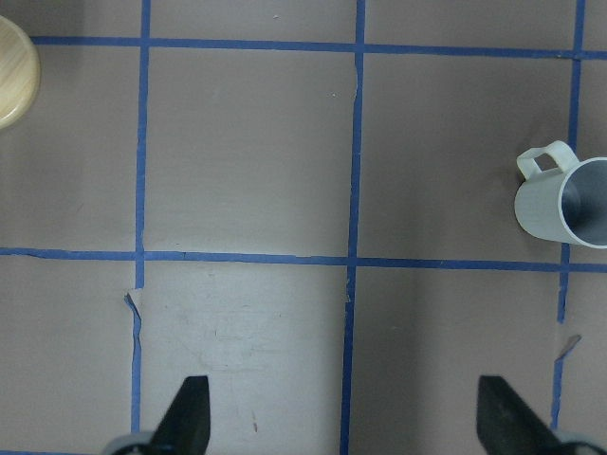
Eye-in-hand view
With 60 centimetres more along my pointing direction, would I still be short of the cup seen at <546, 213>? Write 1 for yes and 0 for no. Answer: 0
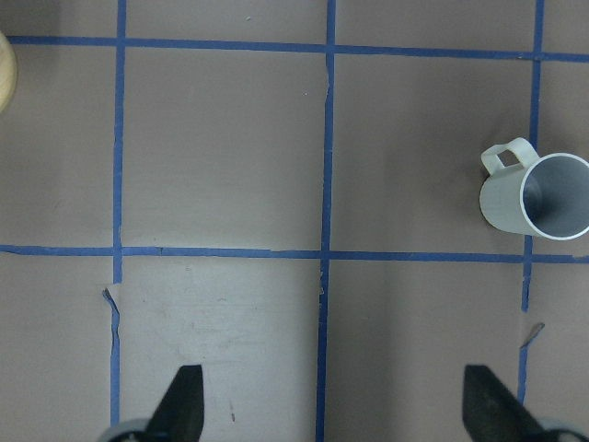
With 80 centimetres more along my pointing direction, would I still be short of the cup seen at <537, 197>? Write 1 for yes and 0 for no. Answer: 0
